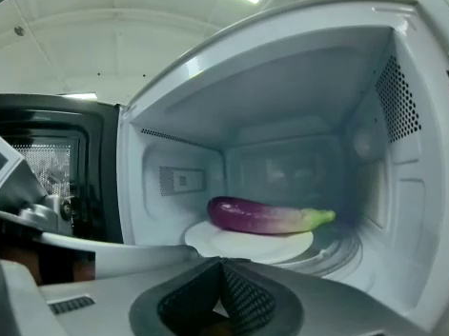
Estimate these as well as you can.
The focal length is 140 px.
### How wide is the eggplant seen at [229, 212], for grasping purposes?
about 0.032 m

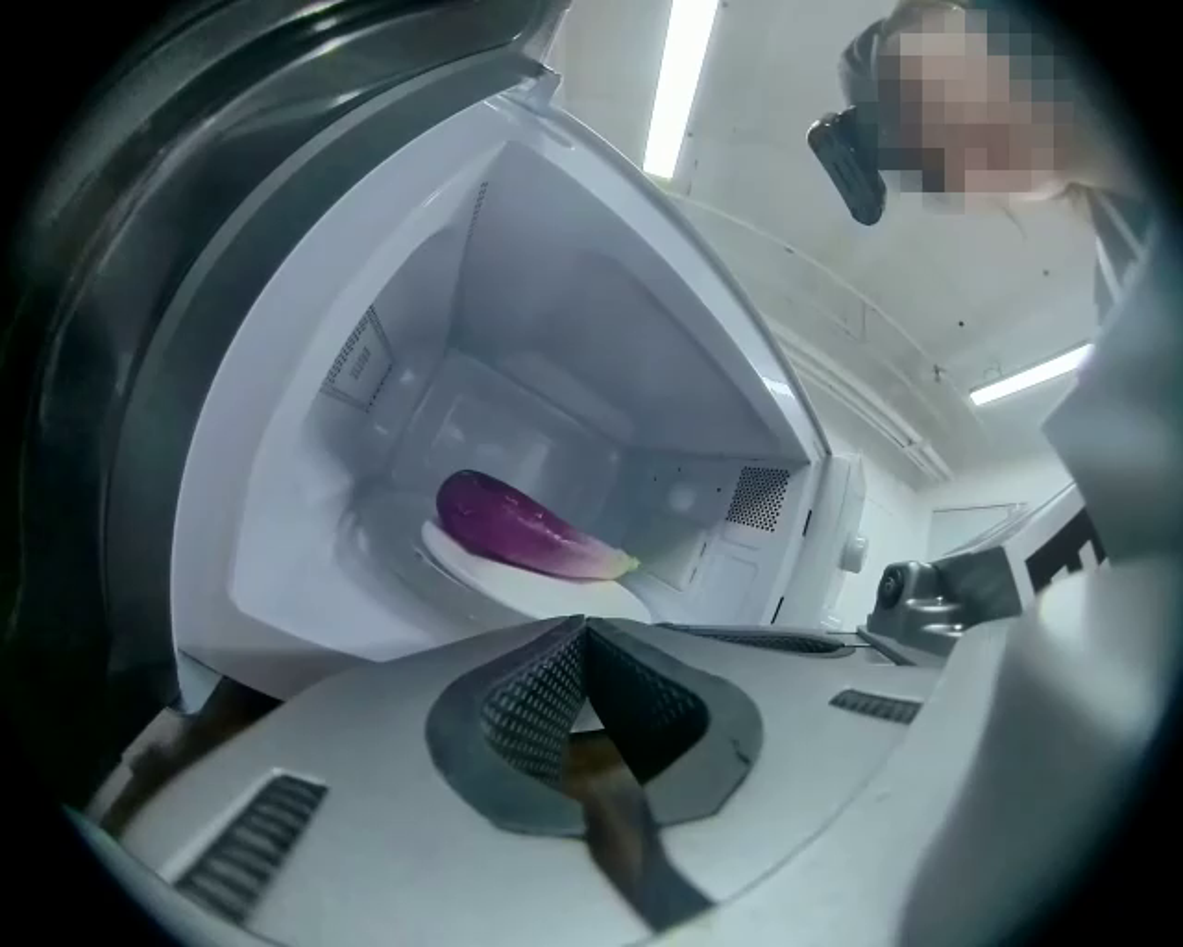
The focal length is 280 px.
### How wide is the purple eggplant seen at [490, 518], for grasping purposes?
about 0.037 m

